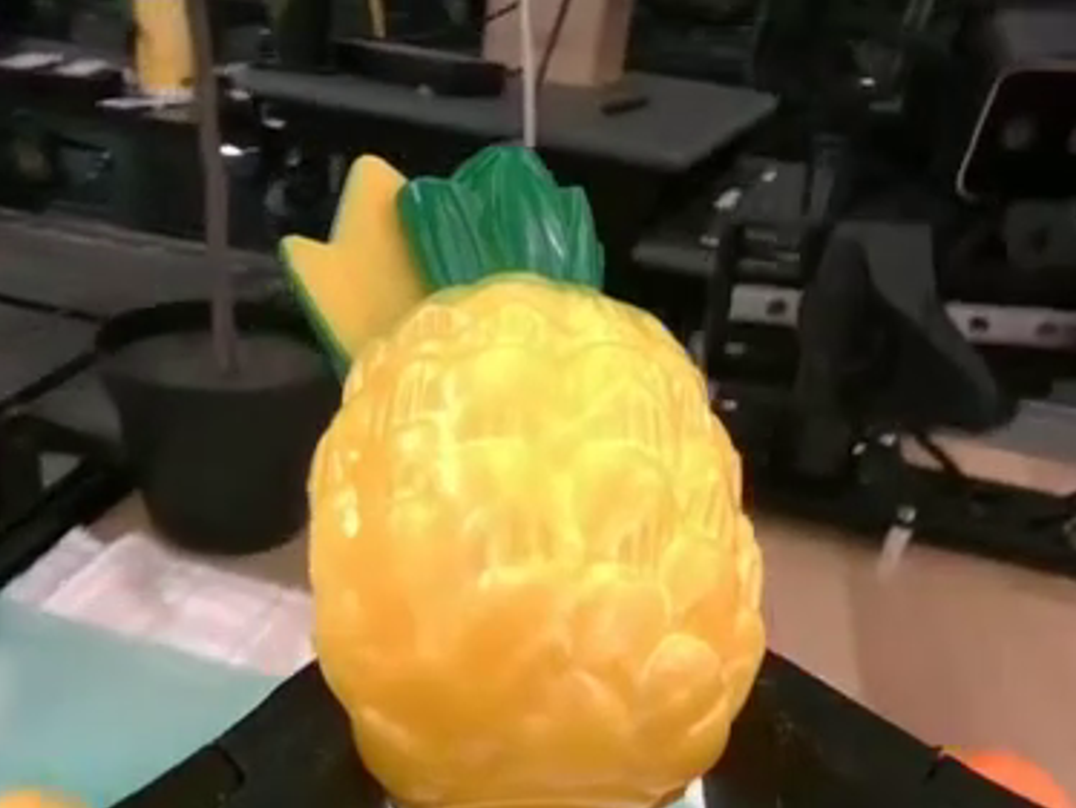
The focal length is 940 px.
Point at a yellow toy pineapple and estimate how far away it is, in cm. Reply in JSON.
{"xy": [533, 559], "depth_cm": 7.1}
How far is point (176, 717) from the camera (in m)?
0.306
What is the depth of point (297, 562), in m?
0.465
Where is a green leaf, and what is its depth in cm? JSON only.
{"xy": [496, 219], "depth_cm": 9.4}
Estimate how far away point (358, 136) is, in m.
0.906
